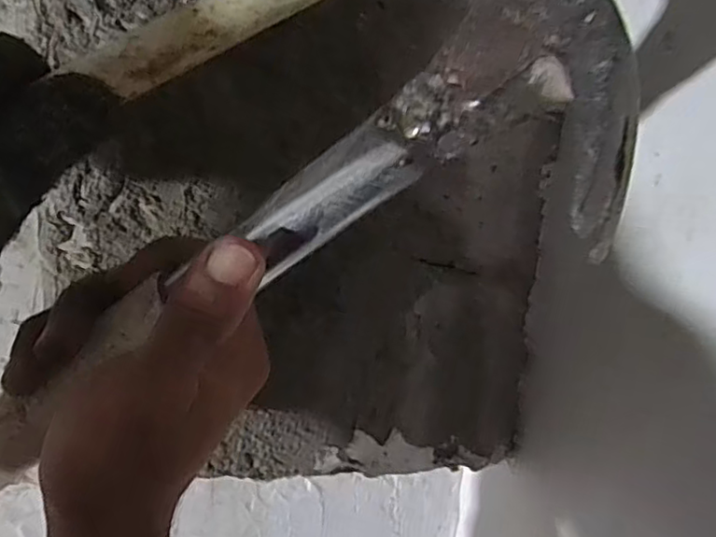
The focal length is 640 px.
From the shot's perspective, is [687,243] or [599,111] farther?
[687,243]

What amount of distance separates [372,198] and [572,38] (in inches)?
2.91

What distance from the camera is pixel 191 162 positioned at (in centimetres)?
30.0

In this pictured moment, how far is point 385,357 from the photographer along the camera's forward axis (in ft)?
1.129

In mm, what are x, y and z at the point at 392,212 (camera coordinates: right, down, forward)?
(16, -28, 323)

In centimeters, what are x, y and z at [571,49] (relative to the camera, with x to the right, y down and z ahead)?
(5.7, -5.9, 17.7)

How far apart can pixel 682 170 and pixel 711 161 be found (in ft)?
0.045

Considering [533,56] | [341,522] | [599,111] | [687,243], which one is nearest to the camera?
[599,111]

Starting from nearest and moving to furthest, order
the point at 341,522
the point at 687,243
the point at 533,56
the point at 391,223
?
the point at 533,56 → the point at 687,243 → the point at 391,223 → the point at 341,522

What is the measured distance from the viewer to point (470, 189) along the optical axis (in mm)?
332

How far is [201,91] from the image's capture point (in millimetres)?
293

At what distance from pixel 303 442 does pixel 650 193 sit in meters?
0.204

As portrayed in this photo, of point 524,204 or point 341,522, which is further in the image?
point 341,522

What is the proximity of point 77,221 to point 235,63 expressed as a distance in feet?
0.344

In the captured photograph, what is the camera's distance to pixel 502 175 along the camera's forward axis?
0.335 m

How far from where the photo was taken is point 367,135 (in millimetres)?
209

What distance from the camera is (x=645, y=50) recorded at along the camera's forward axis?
0.282 metres

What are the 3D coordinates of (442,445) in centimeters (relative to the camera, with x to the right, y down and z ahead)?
(4.6, 9.9, 36.8)

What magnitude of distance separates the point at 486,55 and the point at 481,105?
0.63 inches

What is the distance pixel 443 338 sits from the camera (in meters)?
0.352

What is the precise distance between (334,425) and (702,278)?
0.186 metres

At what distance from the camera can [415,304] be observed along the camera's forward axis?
342 millimetres

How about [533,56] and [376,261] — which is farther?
[376,261]
